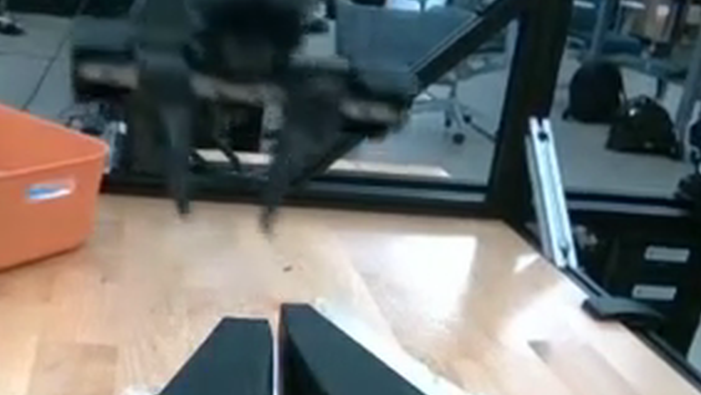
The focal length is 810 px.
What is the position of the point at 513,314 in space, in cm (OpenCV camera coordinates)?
(11.6, 8.7, 63.3)

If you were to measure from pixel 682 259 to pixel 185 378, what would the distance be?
904 millimetres

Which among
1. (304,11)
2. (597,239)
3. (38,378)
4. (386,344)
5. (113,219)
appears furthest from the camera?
(597,239)

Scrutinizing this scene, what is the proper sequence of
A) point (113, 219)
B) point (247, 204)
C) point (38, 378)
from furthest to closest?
1. point (247, 204)
2. point (113, 219)
3. point (38, 378)

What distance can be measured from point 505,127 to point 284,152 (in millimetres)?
458

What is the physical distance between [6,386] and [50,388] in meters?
0.025

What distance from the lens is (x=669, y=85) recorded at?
422.8 centimetres

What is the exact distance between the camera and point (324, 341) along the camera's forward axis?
0.307ft

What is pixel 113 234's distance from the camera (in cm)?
64.8

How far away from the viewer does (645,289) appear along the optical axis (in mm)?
912

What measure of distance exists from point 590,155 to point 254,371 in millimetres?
3829

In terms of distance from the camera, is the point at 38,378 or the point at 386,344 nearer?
the point at 38,378

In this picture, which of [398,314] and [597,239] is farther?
[597,239]

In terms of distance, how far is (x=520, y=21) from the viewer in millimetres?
808

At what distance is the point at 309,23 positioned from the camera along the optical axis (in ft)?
1.353

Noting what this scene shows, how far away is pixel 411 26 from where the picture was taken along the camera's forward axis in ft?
3.978

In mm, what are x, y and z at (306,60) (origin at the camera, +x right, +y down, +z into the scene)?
(-24, -71, 423)

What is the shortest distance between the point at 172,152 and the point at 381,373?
1.098 ft

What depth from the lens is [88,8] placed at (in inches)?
48.28

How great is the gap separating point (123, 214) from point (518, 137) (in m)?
0.395

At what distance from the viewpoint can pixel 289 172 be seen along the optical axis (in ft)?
1.403

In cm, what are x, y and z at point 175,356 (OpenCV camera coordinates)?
(-10.8, 9.8, 48.4)

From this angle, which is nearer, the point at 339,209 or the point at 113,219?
the point at 113,219
